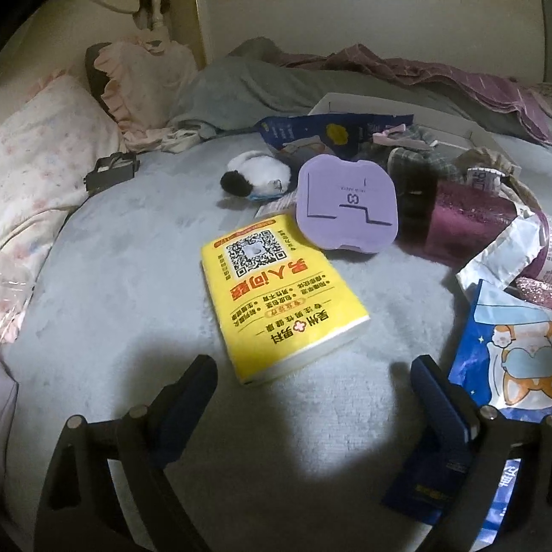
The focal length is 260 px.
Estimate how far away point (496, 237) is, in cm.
12.2
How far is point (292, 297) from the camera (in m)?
0.12
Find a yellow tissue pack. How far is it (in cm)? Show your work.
Pixel: (280, 297)
Opposite edges: (216, 320), (335, 269)
Apparent size = √((335 - 216)² + (320 - 269)²) = 129 px
Physical size ≈ 6.4 cm
Distance from the camera = focal length × physical size / apparent size = 260 × 6.4 / 129 = 12.9 cm
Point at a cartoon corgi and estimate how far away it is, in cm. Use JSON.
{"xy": [522, 360], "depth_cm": 8.8}
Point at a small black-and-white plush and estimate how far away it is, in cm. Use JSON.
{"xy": [259, 172], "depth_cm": 19.4}
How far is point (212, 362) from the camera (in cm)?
10.3
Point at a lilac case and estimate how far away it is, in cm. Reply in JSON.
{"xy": [347, 204], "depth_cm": 14.5}
